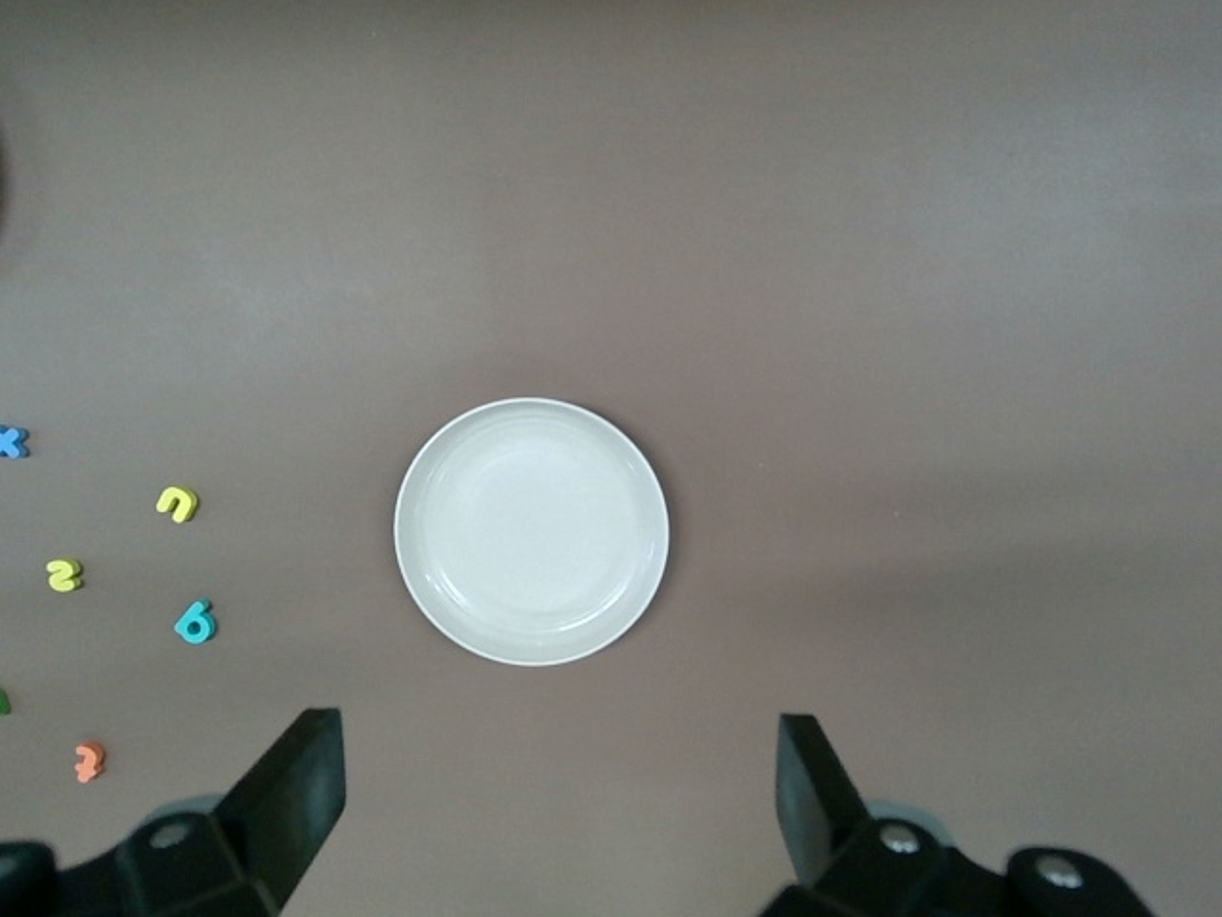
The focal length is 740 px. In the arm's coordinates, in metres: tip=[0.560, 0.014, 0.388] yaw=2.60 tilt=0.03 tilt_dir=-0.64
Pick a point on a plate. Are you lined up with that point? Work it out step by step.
Plate: at (531, 530)
Spot straight below the gripper: (614, 483)
Offset right in the picture ~ -0.062 m
Offset up in the picture ~ -0.036 m
Picture right, in the arm's axes = (cos(yaw), sin(yaw)) = (cos(2.60), sin(2.60)) = (-0.857, 0.516)
Picture up, in the arm's axes = (-sin(yaw), cos(yaw)) = (-0.516, -0.857)
Move = offset right * picture right + offset up * picture up = -0.062 * (-0.857, 0.516) + (-0.036) * (-0.516, -0.857) = (0.072, -0.001) m
New position = tip + move = (0.560, 0.014) + (0.072, -0.001) = (0.632, 0.013) m
Distance to move = sqrt(0.072**2 + (-0.001)**2) = 0.072 m
Lined up (within 0.02 m)? 0.072 >= 0.02, so no
